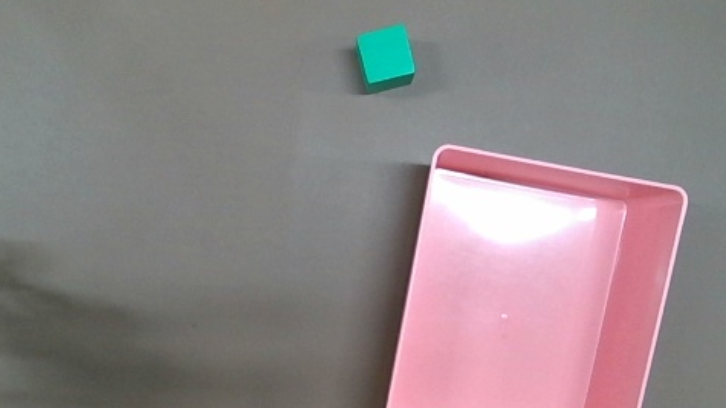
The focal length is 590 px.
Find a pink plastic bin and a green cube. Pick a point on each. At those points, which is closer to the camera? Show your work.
Pink plastic bin: at (543, 265), depth ~ 64.5 cm
Green cube: at (384, 51), depth ~ 57.8 cm
Comparison: 57.8 < 64.5
Answer: green cube
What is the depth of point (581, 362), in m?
0.656
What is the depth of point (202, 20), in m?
0.619
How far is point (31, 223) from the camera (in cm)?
64.1
